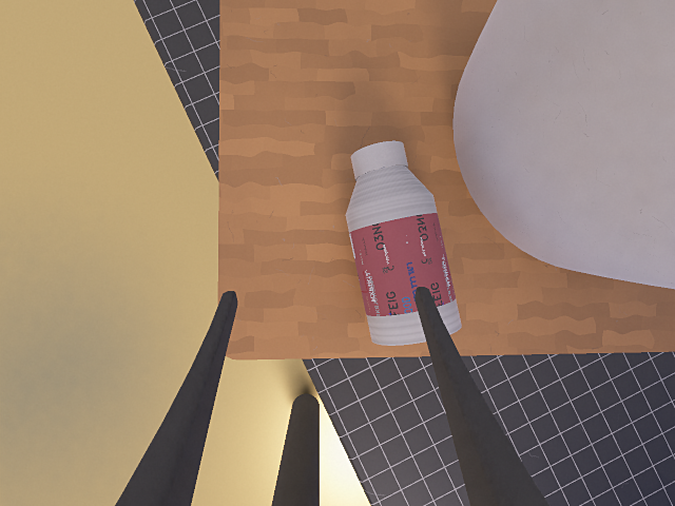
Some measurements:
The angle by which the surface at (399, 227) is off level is 6°.
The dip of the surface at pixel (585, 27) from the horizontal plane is 87°.
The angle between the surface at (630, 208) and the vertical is 3°.
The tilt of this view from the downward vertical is 4°.
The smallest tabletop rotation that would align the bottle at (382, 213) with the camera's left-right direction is 78°.
